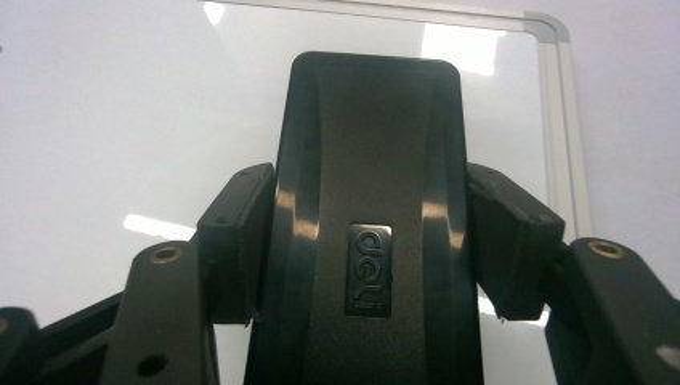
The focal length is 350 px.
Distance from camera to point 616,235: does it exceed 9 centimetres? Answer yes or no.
Yes
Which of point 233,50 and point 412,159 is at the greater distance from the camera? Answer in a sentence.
Comparing how far point 233,50 and point 412,159 are from the camera, the farther is point 233,50.
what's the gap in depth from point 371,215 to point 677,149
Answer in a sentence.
The depth of point 677,149 minus the depth of point 371,215 comes out to 10.3 centimetres.
